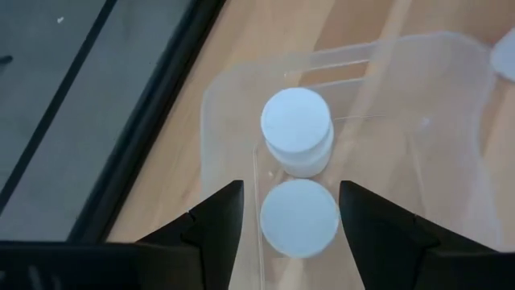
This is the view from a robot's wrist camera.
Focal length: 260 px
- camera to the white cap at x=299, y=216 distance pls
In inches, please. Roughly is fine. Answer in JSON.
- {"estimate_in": 5}
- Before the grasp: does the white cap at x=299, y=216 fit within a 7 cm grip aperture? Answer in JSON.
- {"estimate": true}
